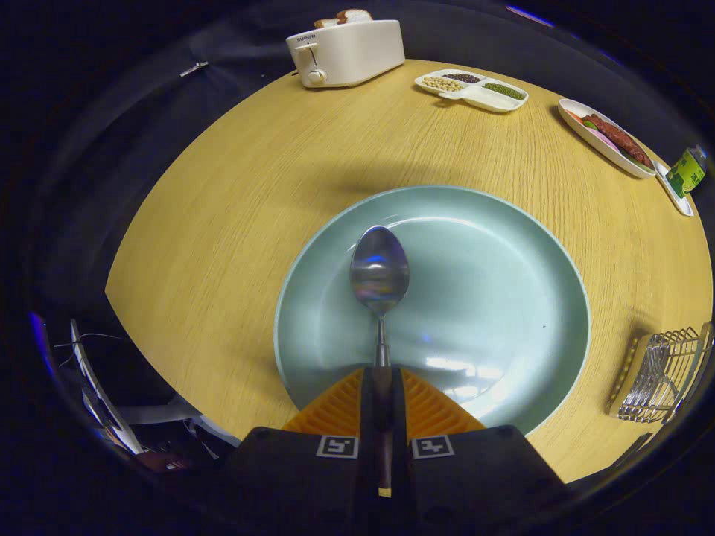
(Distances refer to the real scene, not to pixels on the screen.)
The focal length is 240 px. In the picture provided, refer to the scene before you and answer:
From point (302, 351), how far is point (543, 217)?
0.747 ft

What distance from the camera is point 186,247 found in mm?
238

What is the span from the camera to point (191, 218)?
0.838 feet

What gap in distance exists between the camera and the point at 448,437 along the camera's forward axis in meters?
0.058

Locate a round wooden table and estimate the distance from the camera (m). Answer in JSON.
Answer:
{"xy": [261, 193], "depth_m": 0.236}

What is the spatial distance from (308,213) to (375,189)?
2.48 inches

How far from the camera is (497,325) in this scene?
14.0cm

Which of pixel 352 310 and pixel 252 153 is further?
pixel 252 153

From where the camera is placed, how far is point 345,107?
0.909 ft

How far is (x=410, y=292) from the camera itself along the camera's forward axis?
0.527ft

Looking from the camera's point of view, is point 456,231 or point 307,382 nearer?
point 307,382

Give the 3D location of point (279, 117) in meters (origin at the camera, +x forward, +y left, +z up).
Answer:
(0.304, 0.132, 0.273)

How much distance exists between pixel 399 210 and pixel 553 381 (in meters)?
0.181

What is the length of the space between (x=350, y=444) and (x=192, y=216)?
32.2cm

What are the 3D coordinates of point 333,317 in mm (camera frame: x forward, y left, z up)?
(162, 17, -38)

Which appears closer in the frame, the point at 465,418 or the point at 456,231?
the point at 465,418

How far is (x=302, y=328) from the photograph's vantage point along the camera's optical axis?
0.155 m

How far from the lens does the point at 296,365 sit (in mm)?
143
